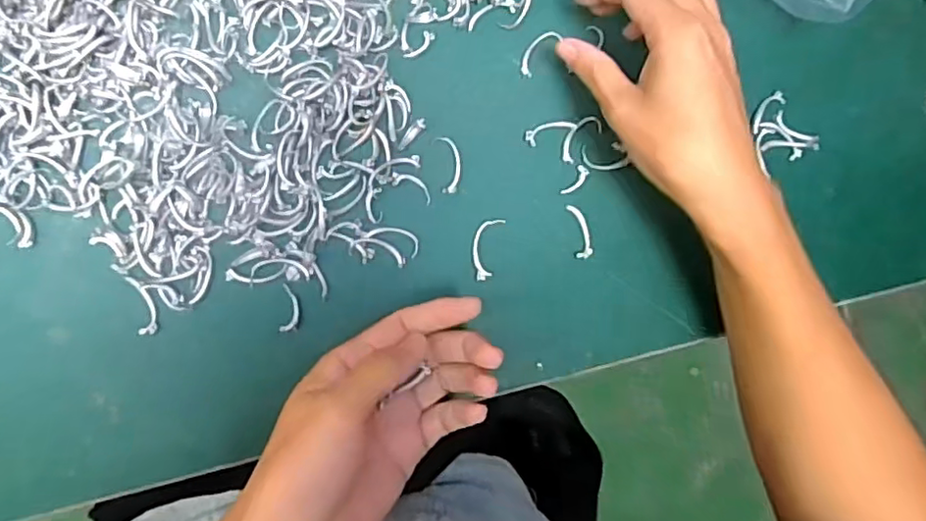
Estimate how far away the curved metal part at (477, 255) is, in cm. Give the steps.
Edge pixels: (491, 219), (476, 281)
Physical span ≈ 3.5 cm
Span in the image = √((491 − 476)² + (281 − 219)²) = 64 px
Focal length ≈ 610 px
Depth = focal length × physical span / span in the image = 610 × 3.5 / 64 = 33.4 cm
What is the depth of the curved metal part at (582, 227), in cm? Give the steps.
Edge pixels: (574, 205), (585, 259)
Physical span ≈ 3.1 cm
Span in the image = √((585 − 574)² + (259 − 205)²) = 55 px
Depth = focal length × physical span / span in the image = 610 × 3.1 / 55 = 34.4 cm
